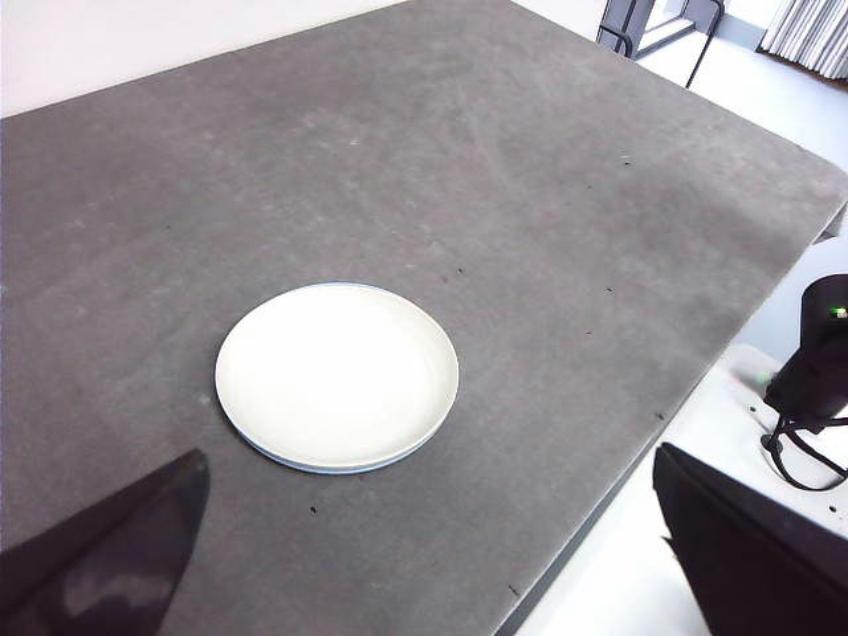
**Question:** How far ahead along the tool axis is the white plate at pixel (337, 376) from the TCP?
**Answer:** 38 cm

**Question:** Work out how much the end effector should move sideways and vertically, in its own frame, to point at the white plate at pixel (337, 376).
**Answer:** 9 cm to the left, 16 cm down

